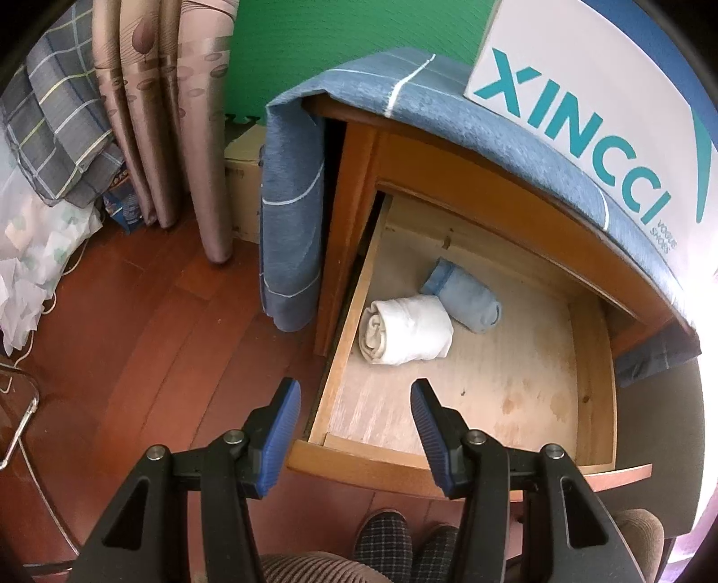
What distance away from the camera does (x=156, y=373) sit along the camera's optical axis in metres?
0.469

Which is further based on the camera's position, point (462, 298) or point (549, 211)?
point (462, 298)

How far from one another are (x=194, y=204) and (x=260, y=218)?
0.391m

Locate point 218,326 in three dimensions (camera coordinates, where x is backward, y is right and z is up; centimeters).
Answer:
(-55.3, -29.7, -4.0)

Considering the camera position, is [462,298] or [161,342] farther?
[161,342]

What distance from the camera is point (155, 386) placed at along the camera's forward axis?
1.494ft

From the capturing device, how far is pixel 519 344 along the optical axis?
1.086ft

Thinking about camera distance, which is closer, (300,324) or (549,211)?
(549,211)

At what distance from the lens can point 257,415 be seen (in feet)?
0.280

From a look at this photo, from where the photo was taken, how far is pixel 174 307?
0.552 meters

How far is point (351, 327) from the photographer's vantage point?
0.731 feet

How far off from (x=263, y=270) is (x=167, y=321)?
1.391 feet

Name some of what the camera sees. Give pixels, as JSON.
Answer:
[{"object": "drawer", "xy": [593, 359]}]

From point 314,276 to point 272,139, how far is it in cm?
19.2

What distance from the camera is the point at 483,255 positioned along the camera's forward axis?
0.378 m

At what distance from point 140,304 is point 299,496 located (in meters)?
0.570

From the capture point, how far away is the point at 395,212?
1.186 feet

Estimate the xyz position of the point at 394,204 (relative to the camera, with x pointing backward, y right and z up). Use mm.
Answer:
(-355, 55, 142)
